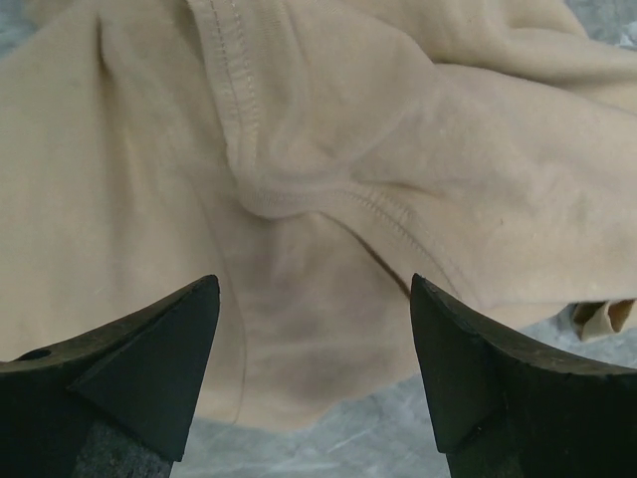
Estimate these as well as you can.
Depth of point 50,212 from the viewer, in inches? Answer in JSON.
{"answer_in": 6.5}
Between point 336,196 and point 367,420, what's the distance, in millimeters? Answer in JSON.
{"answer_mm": 157}
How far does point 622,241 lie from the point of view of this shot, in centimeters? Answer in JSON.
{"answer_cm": 18.7}
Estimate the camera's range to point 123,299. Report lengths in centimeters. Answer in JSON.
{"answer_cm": 18.3}
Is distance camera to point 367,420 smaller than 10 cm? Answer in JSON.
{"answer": false}
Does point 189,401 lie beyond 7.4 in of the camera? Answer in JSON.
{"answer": false}
